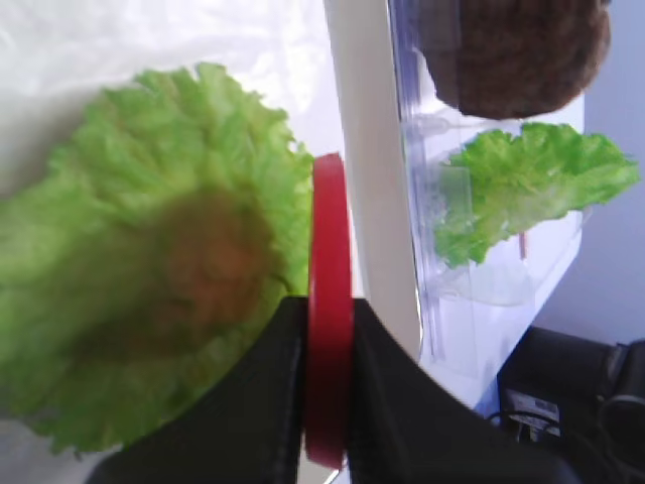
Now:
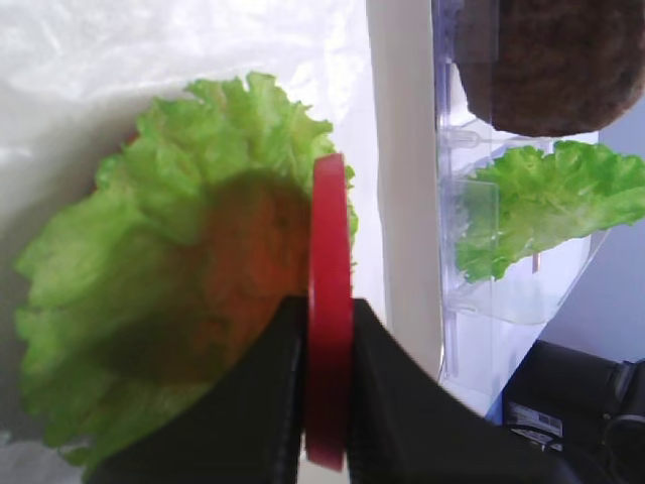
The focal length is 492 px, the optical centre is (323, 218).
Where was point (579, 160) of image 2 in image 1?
[546, 141]
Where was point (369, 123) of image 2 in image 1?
[334, 113]
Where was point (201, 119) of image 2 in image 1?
[150, 108]
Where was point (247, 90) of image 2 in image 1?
[197, 79]
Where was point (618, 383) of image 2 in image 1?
[610, 365]
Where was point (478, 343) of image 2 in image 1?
[461, 327]
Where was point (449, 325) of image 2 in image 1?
[433, 311]
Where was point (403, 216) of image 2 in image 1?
[374, 202]
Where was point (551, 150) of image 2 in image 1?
[519, 133]
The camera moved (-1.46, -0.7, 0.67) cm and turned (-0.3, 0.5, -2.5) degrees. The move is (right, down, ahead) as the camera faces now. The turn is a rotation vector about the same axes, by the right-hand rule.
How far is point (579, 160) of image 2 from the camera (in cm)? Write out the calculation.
Match in image 1: (546, 141)
Lens distortion: small
With the camera's turn undone = (546, 141) rotated by (0.3, -0.5, 2.5) degrees = (544, 148)
Parallax in x = 544 - 579 = -35 px
Pixels from centre = 544 - 323 = 221 px
Depth = (focal length * move right - pixels from centre * move ahead) / parallax = (492 * (-1.46) - 221 * 0.67) / (-35) = (-718.32 - 148.07) / (-35) = -866.39 / (-35) = 24.8 cm
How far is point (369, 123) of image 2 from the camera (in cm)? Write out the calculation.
Match in image 1: (334, 113)
Lens distortion: small
With the camera's turn undone = (334, 113) rotated by (0.3, -0.5, 2.5) degrees = (334, 111)
Parallax in x = 334 - 369 = -35 px
Pixels from centre = 334 - 323 = 11 px
Depth = (focal length * move right - pixels from centre * move ahead) / parallax = (492 * (-1.46) - 11 * 0.67) / (-35) = (-718.32 - 7.37) / (-35) = -725.69 / (-35) = 20.7 cm
